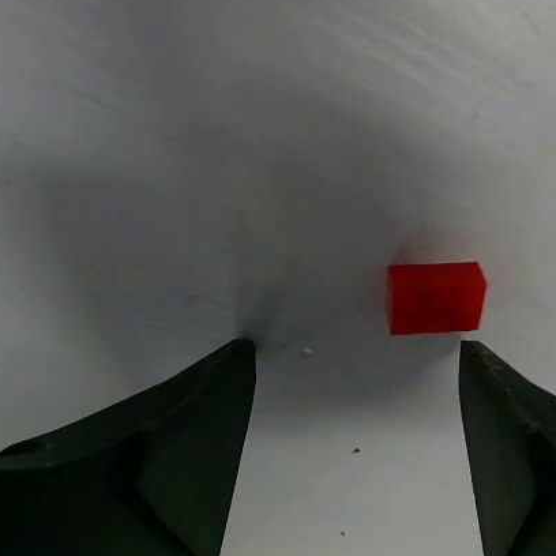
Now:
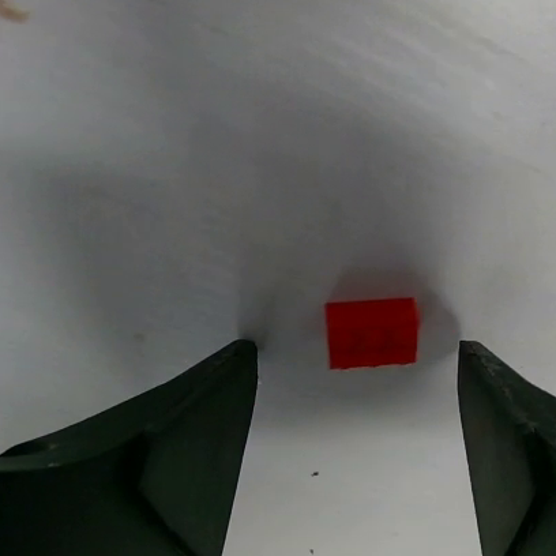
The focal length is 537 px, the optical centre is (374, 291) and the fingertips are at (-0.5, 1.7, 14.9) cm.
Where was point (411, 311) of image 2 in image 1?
[475, 276]
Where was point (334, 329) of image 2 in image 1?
[397, 292]
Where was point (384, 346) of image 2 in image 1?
[449, 311]
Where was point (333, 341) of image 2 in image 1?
[395, 306]
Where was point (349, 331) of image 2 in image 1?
[413, 295]
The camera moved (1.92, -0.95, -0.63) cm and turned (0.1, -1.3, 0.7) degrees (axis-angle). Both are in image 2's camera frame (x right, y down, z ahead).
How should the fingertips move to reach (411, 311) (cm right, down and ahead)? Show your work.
Same point in image 1: (475, 276)
Lens distortion: small
Corrected for the turn = (475, 276) rotated by (-0.1, 1.3, -0.7) degrees = (487, 276)
Parallax in x = 487 - 411 = 76 px
Pixels from centre = 487 - 374 = 113 px
Depth = (focal length * move right - pixels from centre * move ahead) / parallax = (537 * 1.92 - 113 * (-0.63)) / 76 = (1031.04 - (-71.19)) / 76 = 1102.23 / 76 = 14.5 cm
Right of the camera = (x - centre x) * depth / focal length = (411 - 374) * 14.5 / 537 = 1.0 cm
Down from the camera = (y - centre y) * depth / focal length = (311 - 291) * 14.5 / 537 = 0.5 cm
From the fingertips = (right, down, depth) - fingertips = (1.0, 0.5, 14.5) - (-0.5, 1.7, 14.9) = (1.5, -1.2, -0.4) cm
Is that point where the fingertips would close? maybe
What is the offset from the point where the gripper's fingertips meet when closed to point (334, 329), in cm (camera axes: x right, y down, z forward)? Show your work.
Same point in image 1: (397, 292)
Lens distortion: small
Corrected for the turn = (397, 292) rotated by (-0.1, 1.3, -0.7) degrees = (409, 293)
Parallax in x = 409 - 334 = 75 px
Pixels from centre = 409 - 374 = 35 px
Depth = (focal length * move right - pixels from centre * move ahead) / parallax = (537 * 1.92 - 35 * (-0.63)) / 75 = (1031.04 - (-22.05)) / 75 = 1053.09 / 75 = 14.0 cm
Right of the camera = (x - centre x) * depth / focal length = (334 - 374) * 14.0 / 537 = -1.0 cm
Down from the camera = (y - centre y) * depth / focal length = (329 - 291) * 14.0 / 537 = 1.0 cm
From the fingertips = (right, down, depth) - fingertips = (-1.0, 1.0, 14.0) - (-0.5, 1.7, 14.9) = (-0.5, -0.7, -0.9) cm
Is that point where the fingertips would close? maybe
